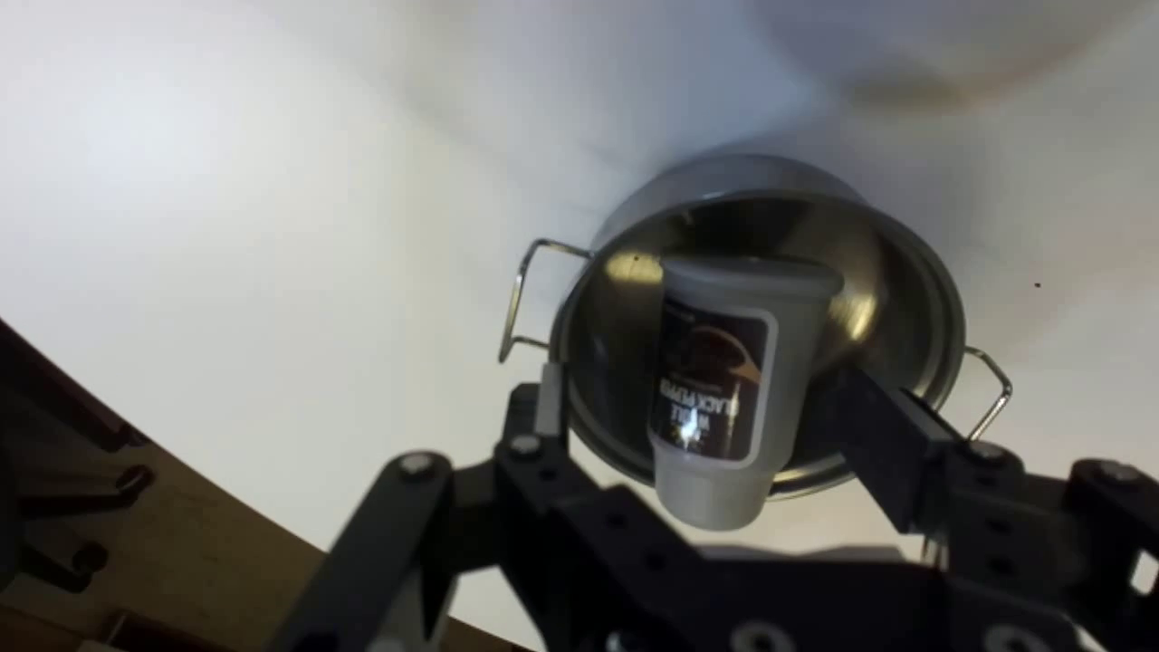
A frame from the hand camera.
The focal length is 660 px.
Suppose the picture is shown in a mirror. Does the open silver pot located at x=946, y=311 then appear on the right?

no

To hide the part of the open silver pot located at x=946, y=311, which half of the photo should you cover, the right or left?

right

